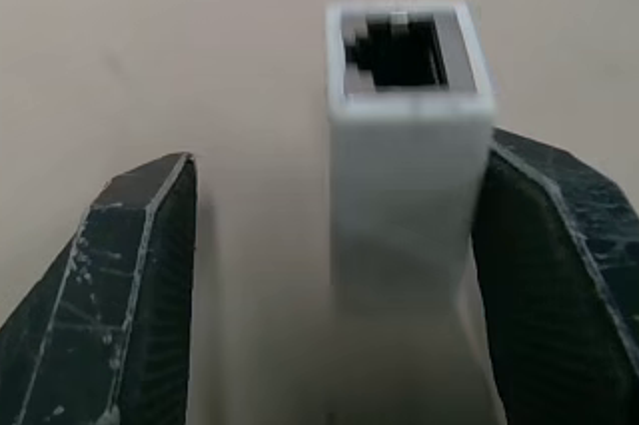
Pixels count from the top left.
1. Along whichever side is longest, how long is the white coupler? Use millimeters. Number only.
38
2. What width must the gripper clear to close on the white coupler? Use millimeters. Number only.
17
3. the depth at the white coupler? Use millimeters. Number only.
83
